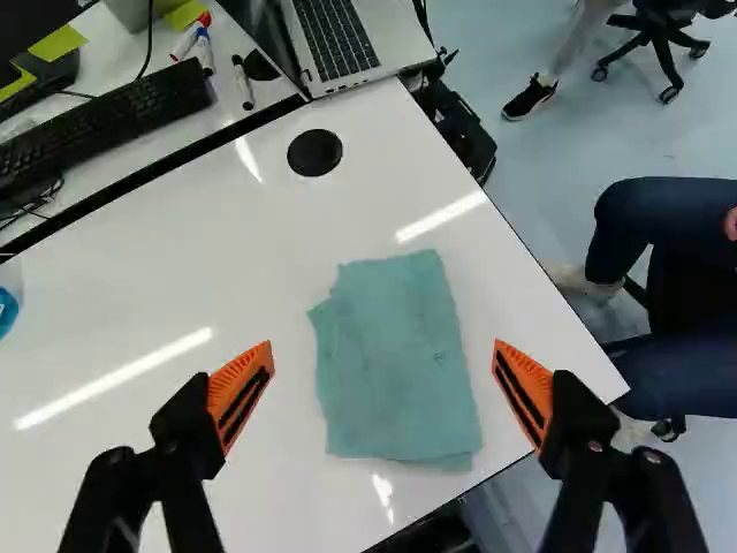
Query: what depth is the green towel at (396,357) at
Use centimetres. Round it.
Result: 33 centimetres.
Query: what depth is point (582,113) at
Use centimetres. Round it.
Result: 133 centimetres.
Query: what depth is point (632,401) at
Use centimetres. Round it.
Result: 55 centimetres.
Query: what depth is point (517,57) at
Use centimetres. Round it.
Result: 144 centimetres.
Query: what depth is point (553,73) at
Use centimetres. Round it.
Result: 121 centimetres.
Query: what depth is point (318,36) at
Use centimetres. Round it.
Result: 48 centimetres.
